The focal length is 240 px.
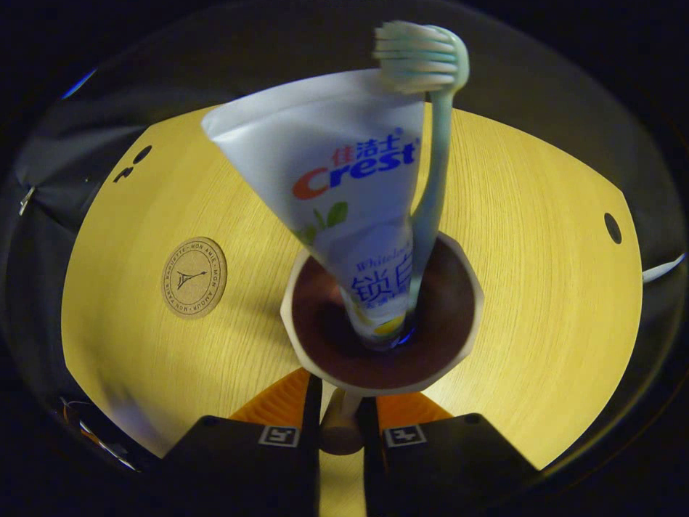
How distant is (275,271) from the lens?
0.640ft

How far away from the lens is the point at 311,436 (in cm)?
6.3

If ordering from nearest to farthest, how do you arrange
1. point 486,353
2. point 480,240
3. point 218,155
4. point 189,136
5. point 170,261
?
point 486,353 < point 480,240 < point 170,261 < point 218,155 < point 189,136

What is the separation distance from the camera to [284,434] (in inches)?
2.28

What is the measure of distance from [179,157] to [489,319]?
459 millimetres

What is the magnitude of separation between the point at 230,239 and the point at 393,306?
18.3 centimetres

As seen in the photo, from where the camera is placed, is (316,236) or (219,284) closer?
(316,236)

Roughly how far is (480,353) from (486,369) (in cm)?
2.0

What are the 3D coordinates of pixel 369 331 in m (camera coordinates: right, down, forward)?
(0.012, 0.038, 0.103)

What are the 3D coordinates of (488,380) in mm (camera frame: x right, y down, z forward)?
(126, 117, 147)

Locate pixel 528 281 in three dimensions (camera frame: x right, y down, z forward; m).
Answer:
(0.173, 0.023, 0.168)

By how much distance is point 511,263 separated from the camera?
0.176 metres

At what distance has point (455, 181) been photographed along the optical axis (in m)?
0.206

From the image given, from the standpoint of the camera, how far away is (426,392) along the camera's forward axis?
152 mm

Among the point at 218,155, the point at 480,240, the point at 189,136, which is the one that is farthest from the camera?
the point at 189,136

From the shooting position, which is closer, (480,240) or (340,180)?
(340,180)

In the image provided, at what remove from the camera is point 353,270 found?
0.070 metres

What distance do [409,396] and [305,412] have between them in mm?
52

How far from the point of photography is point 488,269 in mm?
177

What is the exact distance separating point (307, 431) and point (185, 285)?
0.206 metres

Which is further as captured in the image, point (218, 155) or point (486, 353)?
point (218, 155)

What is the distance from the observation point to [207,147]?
0.261 metres

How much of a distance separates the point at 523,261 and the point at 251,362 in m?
0.270
